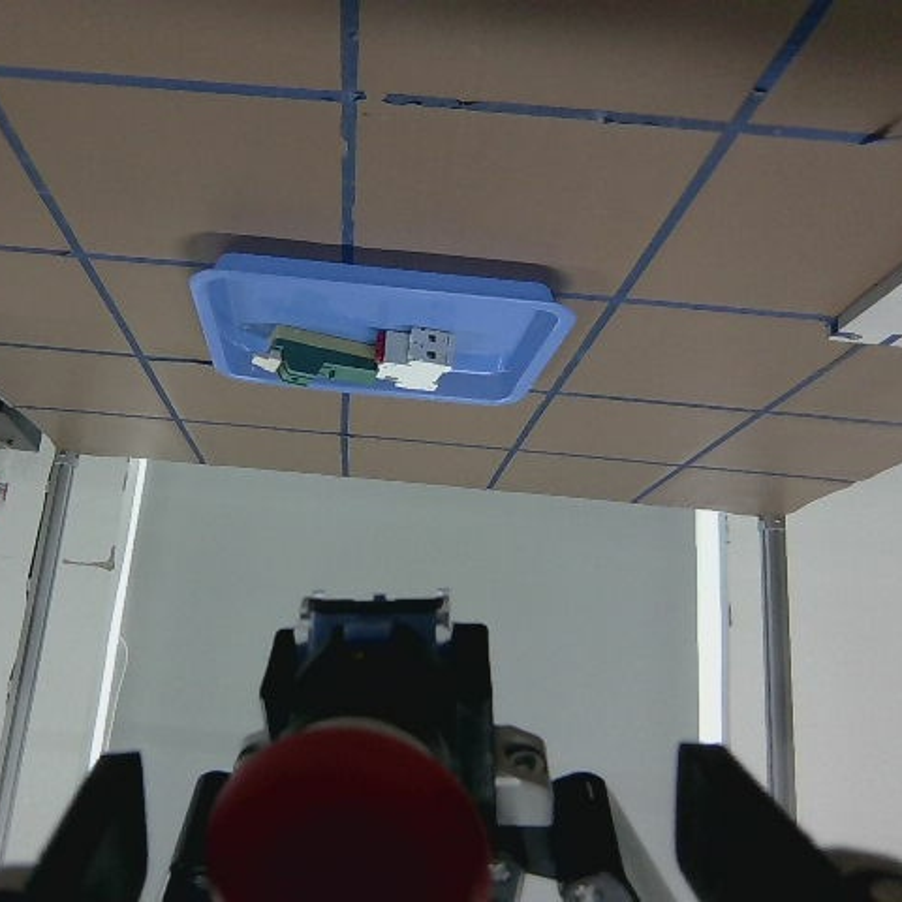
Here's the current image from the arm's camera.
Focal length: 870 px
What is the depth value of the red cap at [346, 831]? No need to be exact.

roughly 16 centimetres

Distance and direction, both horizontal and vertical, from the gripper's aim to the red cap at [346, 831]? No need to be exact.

left: 1 centimetre, then down: 1 centimetre

